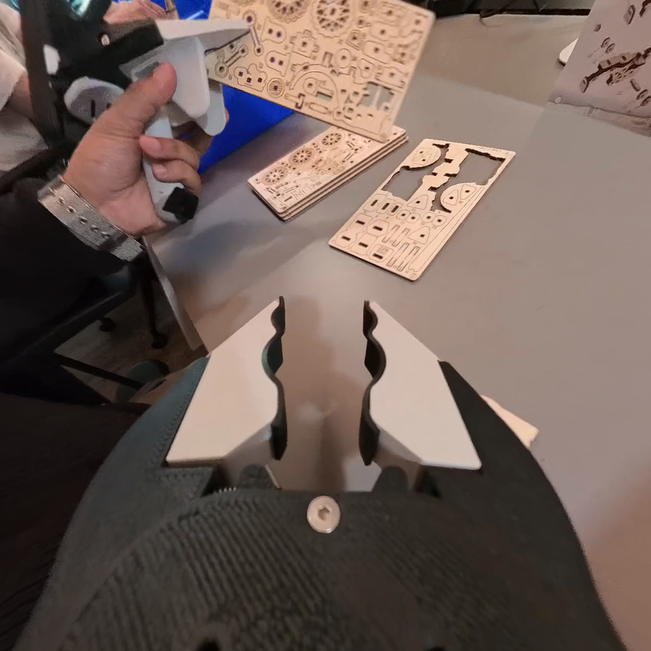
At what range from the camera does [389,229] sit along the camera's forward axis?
0.24 meters

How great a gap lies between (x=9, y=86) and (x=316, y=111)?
2.952ft

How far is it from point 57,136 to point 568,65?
0.45 meters

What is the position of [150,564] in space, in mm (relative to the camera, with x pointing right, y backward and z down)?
(-28, -44, 38)

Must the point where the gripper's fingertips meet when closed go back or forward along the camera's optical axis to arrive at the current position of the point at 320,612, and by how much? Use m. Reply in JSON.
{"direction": "back", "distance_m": 0.113}

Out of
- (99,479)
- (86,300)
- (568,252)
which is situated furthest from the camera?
(86,300)

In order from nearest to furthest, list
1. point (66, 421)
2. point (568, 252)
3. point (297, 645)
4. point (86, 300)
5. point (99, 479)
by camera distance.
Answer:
point (297, 645) → point (99, 479) → point (568, 252) → point (66, 421) → point (86, 300)

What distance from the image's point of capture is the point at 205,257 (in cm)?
29.0

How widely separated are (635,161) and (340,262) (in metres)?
0.24

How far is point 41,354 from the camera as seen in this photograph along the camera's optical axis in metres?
0.28

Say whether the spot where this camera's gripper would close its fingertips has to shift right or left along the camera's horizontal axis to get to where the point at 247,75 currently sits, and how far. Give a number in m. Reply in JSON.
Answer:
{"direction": "left", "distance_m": 0.063}

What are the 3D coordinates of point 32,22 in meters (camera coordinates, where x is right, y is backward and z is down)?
(-0.228, -0.213, -0.236)

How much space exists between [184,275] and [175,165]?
3.99 inches

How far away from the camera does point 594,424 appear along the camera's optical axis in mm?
140

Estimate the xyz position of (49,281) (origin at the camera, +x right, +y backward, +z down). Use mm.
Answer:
(-283, -279, -45)

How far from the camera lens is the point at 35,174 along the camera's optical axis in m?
0.63

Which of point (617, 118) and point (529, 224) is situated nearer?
point (529, 224)

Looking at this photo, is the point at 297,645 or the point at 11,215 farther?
the point at 11,215

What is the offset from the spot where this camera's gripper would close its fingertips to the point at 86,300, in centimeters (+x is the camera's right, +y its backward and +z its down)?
(-27.3, -15.9, -1.4)

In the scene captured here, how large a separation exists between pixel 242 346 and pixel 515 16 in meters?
0.59

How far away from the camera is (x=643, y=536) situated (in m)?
0.12

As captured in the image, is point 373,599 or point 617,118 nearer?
point 373,599

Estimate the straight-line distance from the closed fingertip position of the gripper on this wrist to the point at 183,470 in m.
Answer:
0.11

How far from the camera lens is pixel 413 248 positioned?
223 millimetres

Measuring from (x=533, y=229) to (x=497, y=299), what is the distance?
70 millimetres

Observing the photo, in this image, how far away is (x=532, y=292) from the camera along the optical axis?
18.2cm

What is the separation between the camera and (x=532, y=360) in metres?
0.16
